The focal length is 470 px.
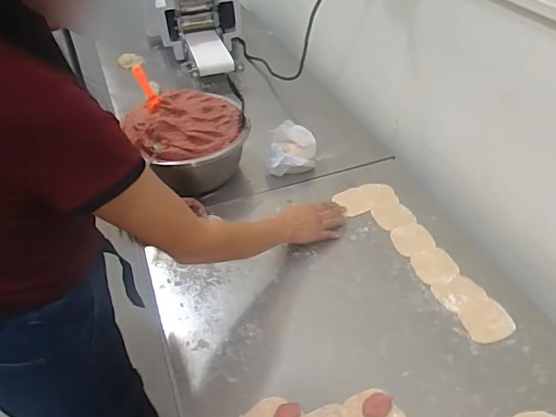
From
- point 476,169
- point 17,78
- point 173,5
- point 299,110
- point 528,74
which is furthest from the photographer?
point 173,5

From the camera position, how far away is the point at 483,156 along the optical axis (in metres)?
0.94

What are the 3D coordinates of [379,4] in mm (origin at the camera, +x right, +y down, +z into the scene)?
(247, -497, 1141)

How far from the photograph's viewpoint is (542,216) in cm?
84.1

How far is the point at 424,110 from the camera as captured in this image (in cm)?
112.6

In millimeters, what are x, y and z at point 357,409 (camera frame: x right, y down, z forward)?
(115, 292, 682)

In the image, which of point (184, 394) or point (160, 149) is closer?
point (184, 394)

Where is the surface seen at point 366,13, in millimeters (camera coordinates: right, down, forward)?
(225, -497, 1198)

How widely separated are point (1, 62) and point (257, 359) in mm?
540

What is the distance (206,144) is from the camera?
3.362 ft

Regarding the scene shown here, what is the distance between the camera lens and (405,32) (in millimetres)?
1106

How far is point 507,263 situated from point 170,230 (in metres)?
0.66

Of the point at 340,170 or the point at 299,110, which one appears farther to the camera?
the point at 299,110

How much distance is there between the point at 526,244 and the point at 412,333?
299 millimetres

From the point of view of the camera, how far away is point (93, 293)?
75.6cm

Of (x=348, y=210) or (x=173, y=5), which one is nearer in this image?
(x=348, y=210)

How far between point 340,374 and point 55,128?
1.744 feet

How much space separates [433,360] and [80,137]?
606mm

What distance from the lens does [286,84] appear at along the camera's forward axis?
1424mm

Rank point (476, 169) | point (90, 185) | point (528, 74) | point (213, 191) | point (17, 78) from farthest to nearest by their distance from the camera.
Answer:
point (213, 191) → point (476, 169) → point (528, 74) → point (90, 185) → point (17, 78)

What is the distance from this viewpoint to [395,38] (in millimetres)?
1145

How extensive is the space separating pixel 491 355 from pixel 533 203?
0.29 metres

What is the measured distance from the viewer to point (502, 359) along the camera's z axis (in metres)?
0.74
